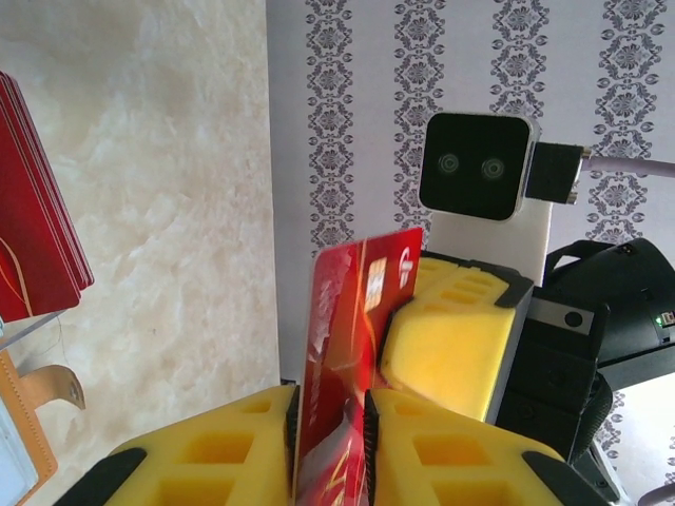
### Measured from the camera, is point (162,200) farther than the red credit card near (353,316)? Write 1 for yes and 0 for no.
1

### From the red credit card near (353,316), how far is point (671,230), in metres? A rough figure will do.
About 0.65 metres.

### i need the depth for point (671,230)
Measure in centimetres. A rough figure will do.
About 55 centimetres.

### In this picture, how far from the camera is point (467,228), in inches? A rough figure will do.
About 7 inches.

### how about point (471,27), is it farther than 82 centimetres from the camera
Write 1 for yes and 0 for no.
0

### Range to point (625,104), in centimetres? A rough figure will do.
About 54 centimetres.

